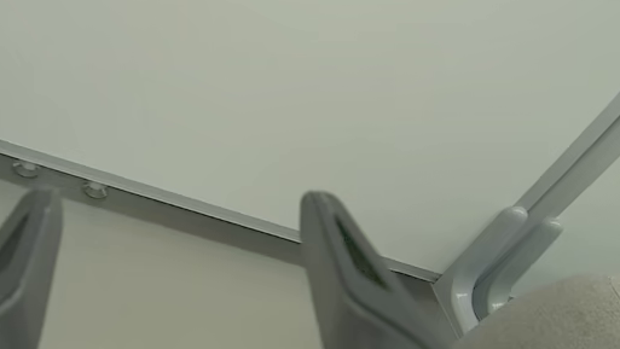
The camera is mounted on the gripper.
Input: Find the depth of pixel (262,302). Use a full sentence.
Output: Pixel (262,302) lies at roughly 83.9 cm from the camera.
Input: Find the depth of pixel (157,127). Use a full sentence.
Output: Pixel (157,127) lies at roughly 71.6 cm from the camera.
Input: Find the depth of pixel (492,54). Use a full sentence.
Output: Pixel (492,54) lies at roughly 75.9 cm from the camera.
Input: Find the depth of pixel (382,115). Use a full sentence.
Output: Pixel (382,115) lies at roughly 77.9 cm from the camera.
